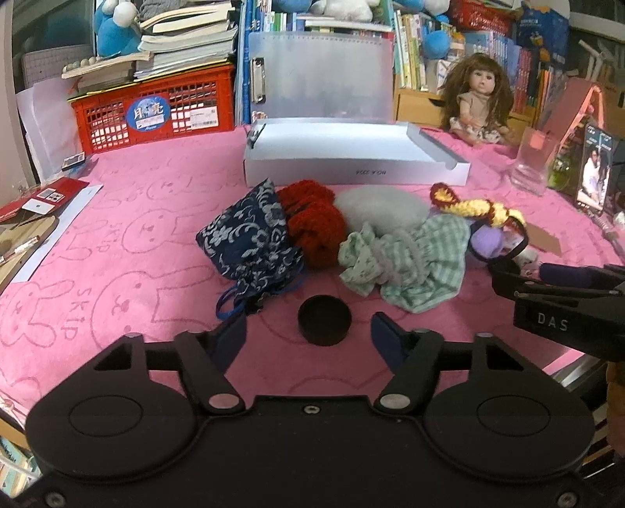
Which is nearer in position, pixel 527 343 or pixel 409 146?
pixel 527 343

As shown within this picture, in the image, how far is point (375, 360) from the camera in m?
0.168

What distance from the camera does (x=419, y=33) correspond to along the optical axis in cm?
57.6

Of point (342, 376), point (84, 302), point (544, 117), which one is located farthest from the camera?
point (544, 117)

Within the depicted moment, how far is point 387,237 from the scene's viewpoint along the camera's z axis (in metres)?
0.195

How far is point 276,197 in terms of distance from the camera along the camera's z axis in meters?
0.223

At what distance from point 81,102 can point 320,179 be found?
1.949ft

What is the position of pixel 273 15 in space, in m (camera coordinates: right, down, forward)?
(-0.081, -0.490, 0.471)

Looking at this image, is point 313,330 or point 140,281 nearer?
point 313,330

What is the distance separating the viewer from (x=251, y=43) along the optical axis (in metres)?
0.485

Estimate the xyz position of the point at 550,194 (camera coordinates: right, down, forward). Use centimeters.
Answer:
(43.6, -9.5, 39.4)

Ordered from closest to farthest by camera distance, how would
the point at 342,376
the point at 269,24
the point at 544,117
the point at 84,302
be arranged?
1. the point at 342,376
2. the point at 84,302
3. the point at 269,24
4. the point at 544,117

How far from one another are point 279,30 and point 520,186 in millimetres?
574

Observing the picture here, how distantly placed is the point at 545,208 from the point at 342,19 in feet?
1.916

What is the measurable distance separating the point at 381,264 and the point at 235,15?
605 mm

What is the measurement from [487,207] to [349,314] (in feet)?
0.505

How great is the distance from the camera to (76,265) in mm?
221

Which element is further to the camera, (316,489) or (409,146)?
(409,146)

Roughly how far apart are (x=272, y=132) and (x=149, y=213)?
0.976 feet

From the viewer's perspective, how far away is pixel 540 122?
64.6 cm

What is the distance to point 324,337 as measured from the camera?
0.173 metres

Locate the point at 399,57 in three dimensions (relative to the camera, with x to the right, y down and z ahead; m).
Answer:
(0.222, -0.480, 0.605)

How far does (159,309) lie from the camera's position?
0.624 ft
